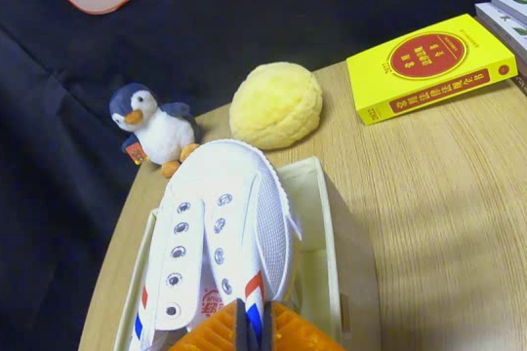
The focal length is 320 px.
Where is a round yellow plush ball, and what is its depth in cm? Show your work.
Position in the image: (275, 107)
Endpoints: (230, 106), (321, 106)
Size in pixels = 321 - 230 = 91 px
Actual size ≈ 14.6 cm
Distance from the camera = focal length × actual size / size in pixels = 320 × 14.6 / 91 = 51.3 cm
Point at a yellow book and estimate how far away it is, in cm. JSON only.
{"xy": [449, 58], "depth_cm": 39.9}
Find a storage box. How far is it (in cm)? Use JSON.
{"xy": [332, 292], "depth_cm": 17.0}
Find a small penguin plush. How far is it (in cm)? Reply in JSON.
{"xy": [158, 124], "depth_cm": 61.8}
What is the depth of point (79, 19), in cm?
69.2
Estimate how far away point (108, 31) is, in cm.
72.8
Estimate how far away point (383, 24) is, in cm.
62.1
